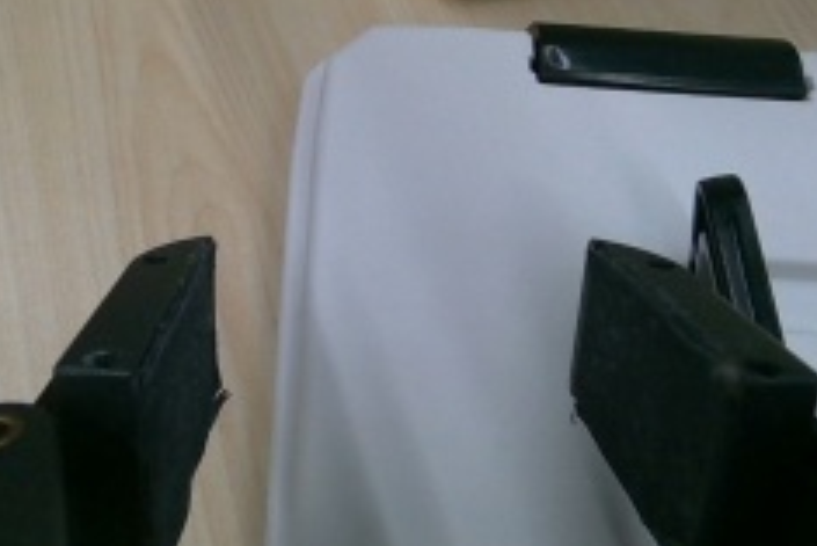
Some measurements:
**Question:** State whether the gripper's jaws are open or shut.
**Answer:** The gripper's jaws are open.

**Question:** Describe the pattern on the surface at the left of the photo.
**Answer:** It has a light brown wood-grain pattern.

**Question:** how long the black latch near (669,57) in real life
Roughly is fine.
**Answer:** 7 cm

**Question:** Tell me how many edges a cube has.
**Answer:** A cube has 12 edges.

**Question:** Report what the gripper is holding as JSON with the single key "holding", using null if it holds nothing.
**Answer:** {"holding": null}

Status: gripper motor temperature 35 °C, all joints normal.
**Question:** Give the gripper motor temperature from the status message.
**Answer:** The gripper motor temperature is 35 °C.

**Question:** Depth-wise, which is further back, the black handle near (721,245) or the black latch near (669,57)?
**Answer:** the black latch

